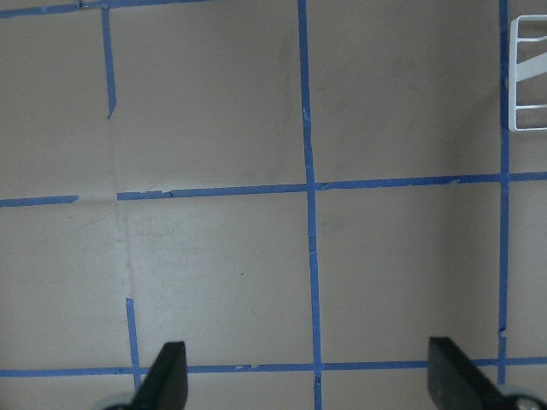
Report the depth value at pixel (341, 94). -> Approximately 0.481 m
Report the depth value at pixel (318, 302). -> Approximately 0.510 m
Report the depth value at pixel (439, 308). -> Approximately 0.503 m
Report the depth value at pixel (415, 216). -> Approximately 0.492 m
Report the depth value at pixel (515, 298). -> Approximately 0.497 m
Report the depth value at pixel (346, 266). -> Approximately 0.503 m
